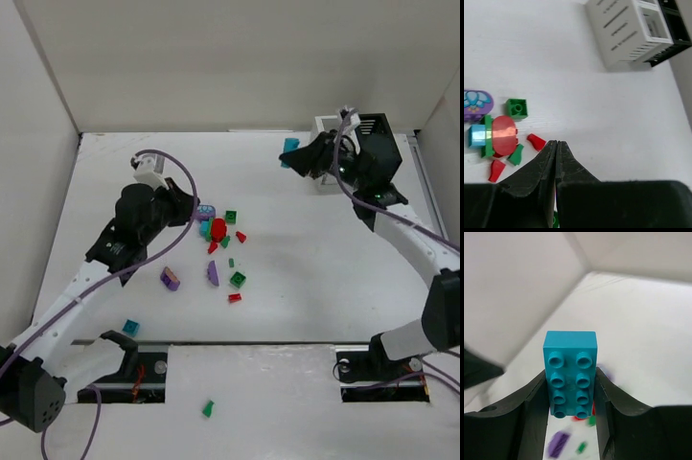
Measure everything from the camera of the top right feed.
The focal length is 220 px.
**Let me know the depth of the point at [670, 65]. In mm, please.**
Around 847 mm

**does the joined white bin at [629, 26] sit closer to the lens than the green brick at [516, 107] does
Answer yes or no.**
No

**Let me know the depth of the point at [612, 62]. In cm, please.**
Around 55.1 cm

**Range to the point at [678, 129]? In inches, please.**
Around 27.3 in

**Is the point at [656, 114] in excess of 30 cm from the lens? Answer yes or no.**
Yes

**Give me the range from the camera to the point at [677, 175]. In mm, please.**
Around 623 mm

